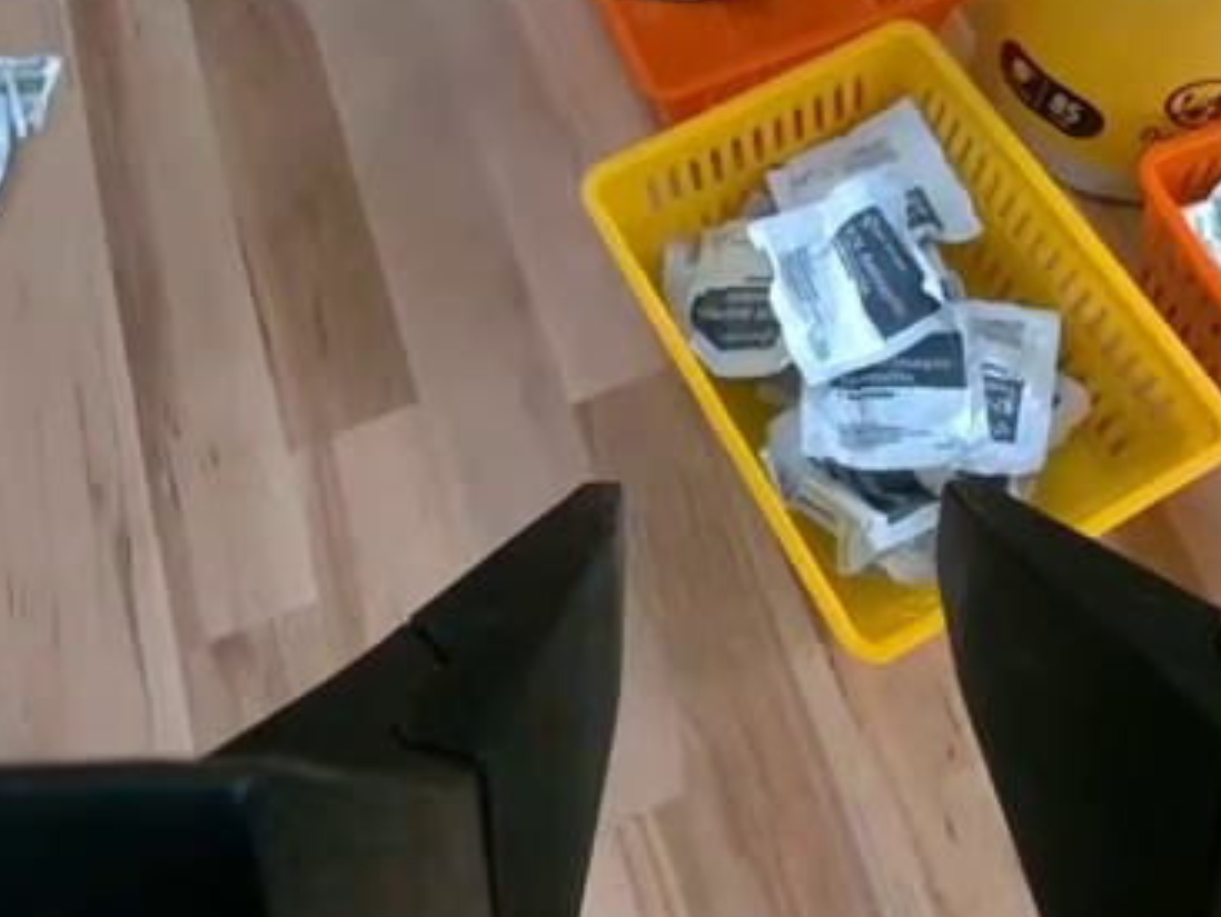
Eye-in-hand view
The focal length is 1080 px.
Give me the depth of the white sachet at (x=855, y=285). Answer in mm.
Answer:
It's roughly 299 millimeters from the lens.
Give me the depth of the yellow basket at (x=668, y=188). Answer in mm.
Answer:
It's roughly 320 millimeters from the lens.
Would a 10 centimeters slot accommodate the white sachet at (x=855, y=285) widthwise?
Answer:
Yes
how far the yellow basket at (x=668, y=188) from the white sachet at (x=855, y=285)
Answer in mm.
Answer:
Best guess: 63 millimeters.
